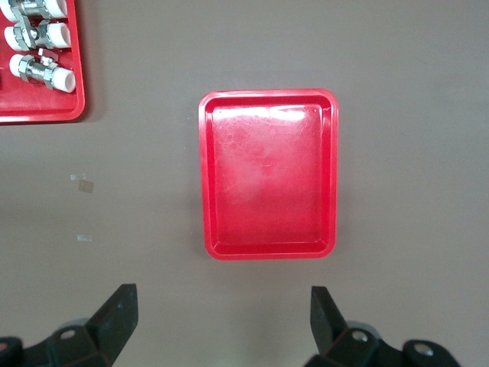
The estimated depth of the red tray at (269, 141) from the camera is 593mm.
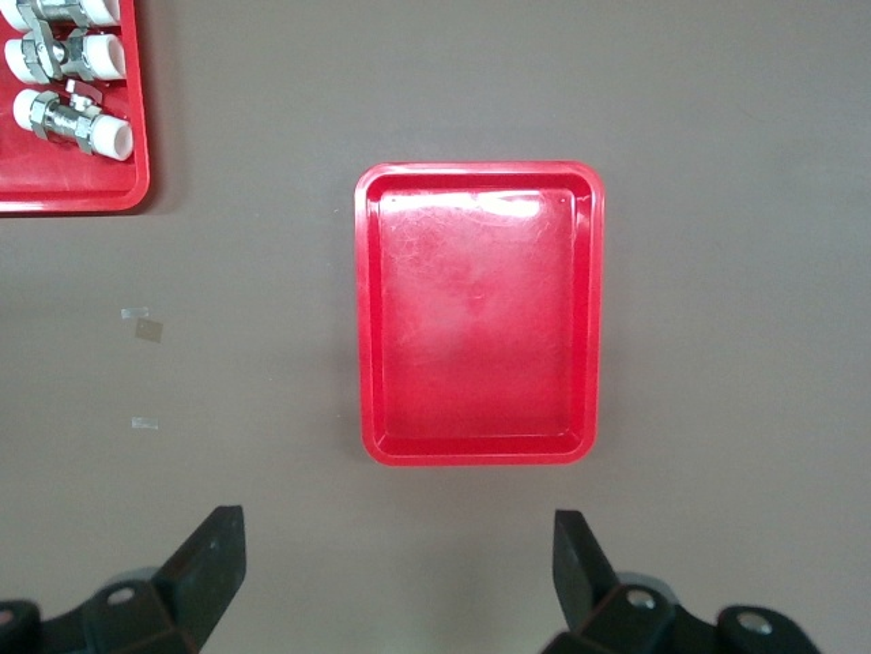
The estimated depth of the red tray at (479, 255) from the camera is 591mm.
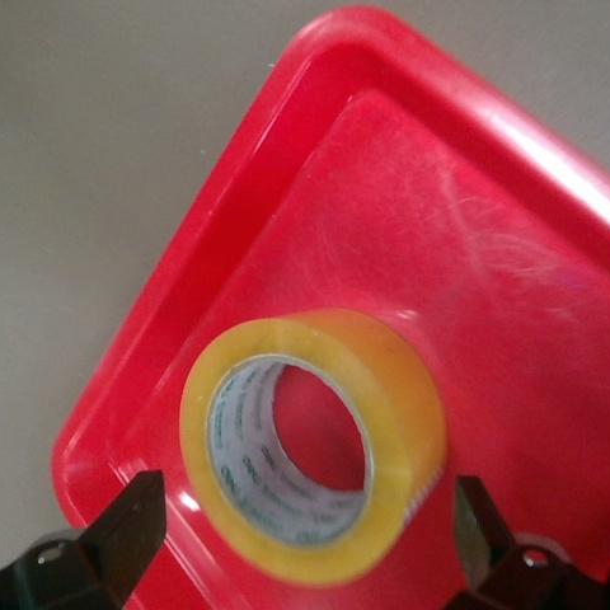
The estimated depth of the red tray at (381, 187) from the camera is 225mm.
